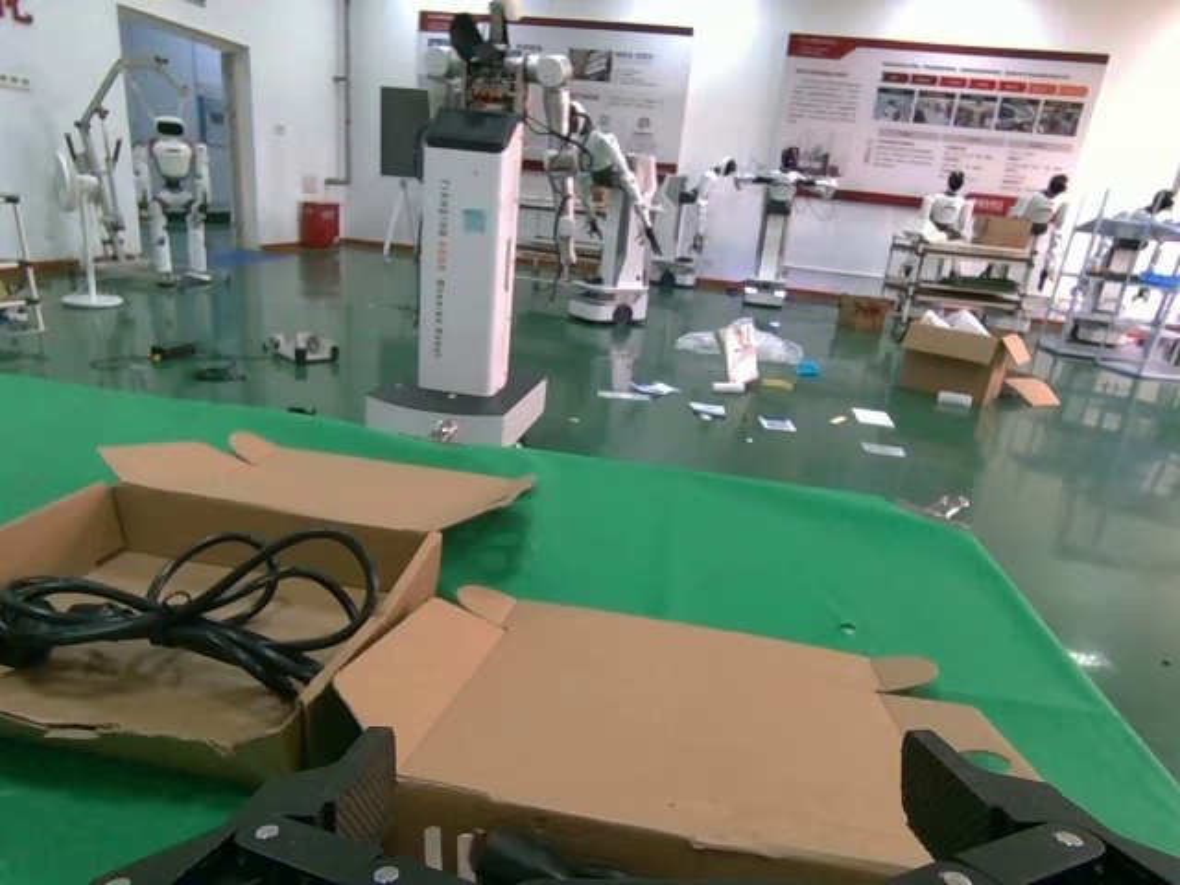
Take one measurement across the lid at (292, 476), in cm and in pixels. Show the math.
Actual size: about 30.9 cm
Endpoints: (102, 448), (498, 508)
Apparent size = sqrt((498 - 102)^2 + (508 - 448)^2) = 401 px
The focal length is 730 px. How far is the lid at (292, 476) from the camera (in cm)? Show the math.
Distance from the camera = focal length * actual size / apparent size = 730 * 30.9 / 401 = 56.3 cm
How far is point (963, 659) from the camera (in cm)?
49.7
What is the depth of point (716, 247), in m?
6.69
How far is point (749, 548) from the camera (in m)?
0.63
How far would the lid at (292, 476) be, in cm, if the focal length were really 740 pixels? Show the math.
Distance from the camera = focal length * actual size / apparent size = 740 * 30.9 / 401 = 57.0 cm
